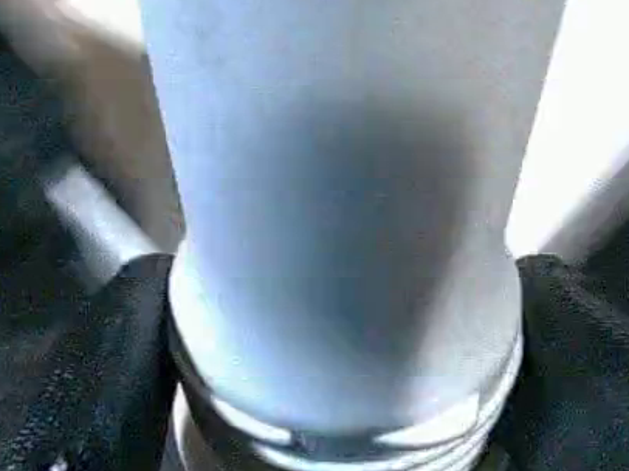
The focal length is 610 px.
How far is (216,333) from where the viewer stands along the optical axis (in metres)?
0.074

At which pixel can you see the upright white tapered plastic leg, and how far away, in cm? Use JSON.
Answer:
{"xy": [336, 168], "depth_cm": 5.4}

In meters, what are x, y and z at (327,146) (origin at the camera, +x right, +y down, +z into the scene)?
(0.001, -0.008, 0.052)

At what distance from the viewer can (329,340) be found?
67 mm

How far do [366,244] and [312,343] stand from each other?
0.015m

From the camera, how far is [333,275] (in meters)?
0.062

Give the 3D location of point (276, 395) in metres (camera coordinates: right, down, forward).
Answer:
(-0.005, 0.019, 0.072)

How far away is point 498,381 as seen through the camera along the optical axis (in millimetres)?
76

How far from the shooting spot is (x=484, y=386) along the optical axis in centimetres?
7.5

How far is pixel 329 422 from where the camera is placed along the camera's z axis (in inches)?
2.82

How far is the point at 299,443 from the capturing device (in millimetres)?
73

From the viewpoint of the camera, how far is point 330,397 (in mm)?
71
